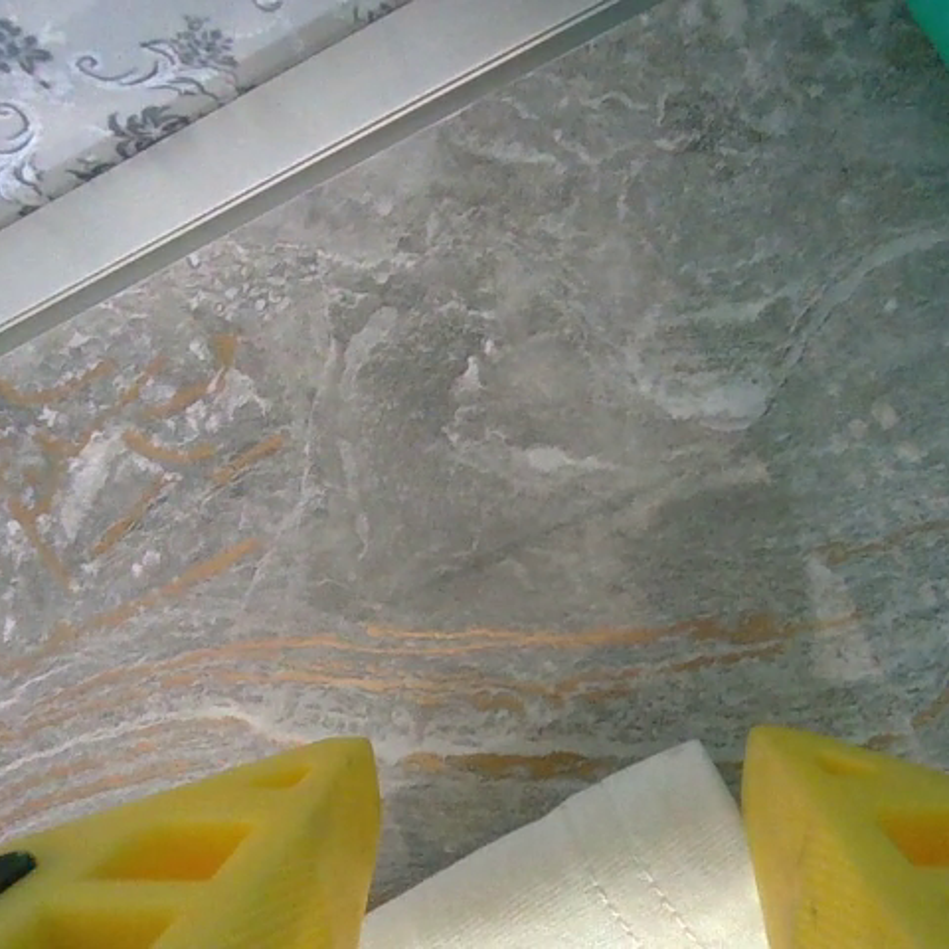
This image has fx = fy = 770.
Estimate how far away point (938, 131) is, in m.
0.112
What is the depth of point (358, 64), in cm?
13.6
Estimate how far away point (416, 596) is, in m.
0.119
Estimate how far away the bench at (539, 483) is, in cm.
12.1
